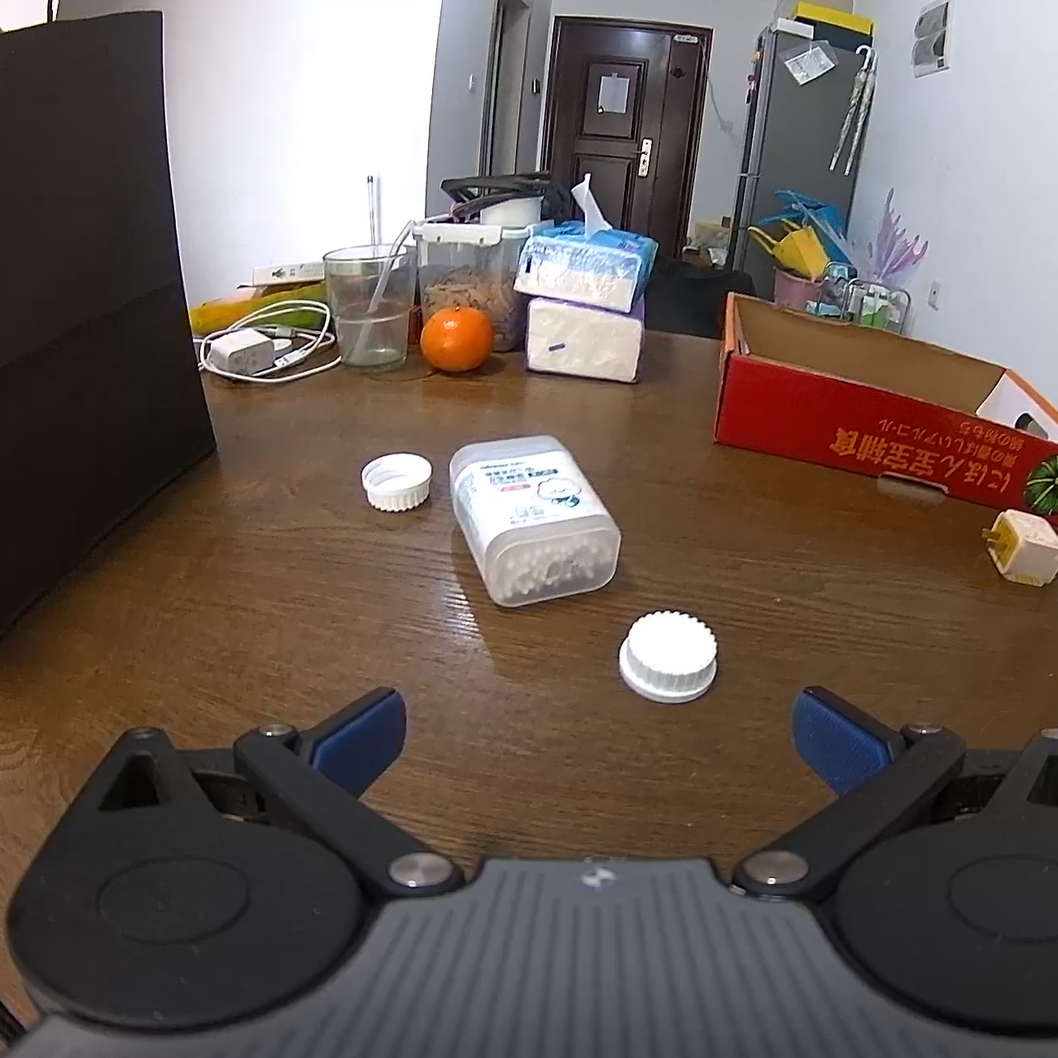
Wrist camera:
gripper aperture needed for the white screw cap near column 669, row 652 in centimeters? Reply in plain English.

Best guess: 3.9 centimeters.

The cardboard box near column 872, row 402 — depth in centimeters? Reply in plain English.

It's 38.6 centimeters away.

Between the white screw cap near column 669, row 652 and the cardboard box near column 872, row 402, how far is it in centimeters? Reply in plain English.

Somewhere around 25.9 centimeters.

